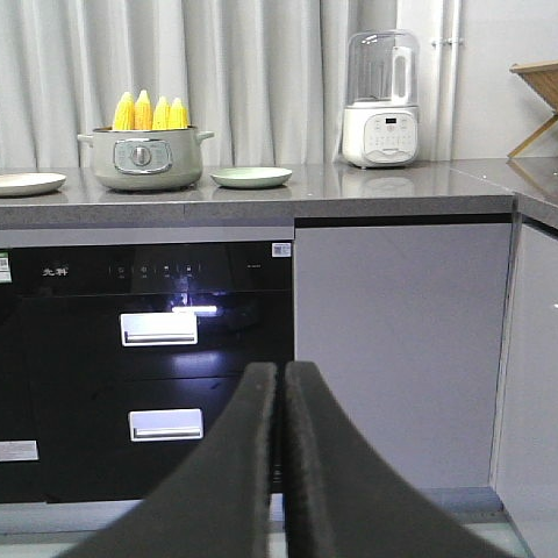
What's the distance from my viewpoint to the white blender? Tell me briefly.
Looks like 5.2 feet.
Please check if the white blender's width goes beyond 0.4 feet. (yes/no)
Yes
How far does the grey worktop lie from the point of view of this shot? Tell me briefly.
Somewhere near 4.6 feet.
